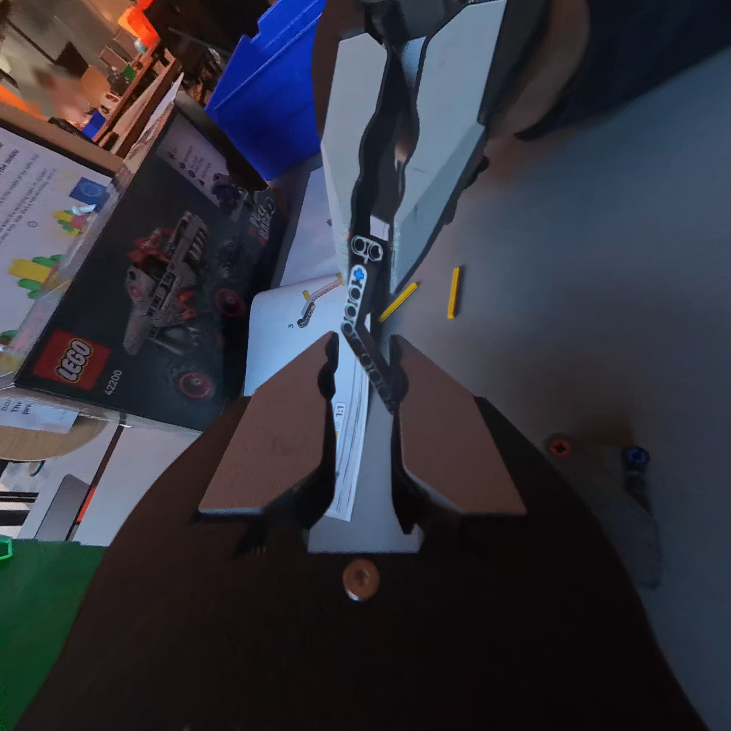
<question>Give me the range from the camera to the point at x=545, y=417. Report lengths in centimeters. Just the number.</question>
<answer>15.6</answer>
<question>From the viewpoint of this shot, is the point at x=620, y=6 under 8 cm away? (Y/N)</question>
<answer>N.</answer>
<question>Which is further into the scene, the point at x=601, y=242 or the point at x=614, y=390?</question>
<answer>point at x=601, y=242</answer>
<question>Estimate the real-world distance between the point at x=620, y=6 and the point at x=138, y=121. Report lengths in centimeters. Just the number.</question>
<answer>217.0</answer>
<question>whats closer to the camera the point at x=555, y=91 or the point at x=596, y=167</question>
<answer>point at x=555, y=91</answer>
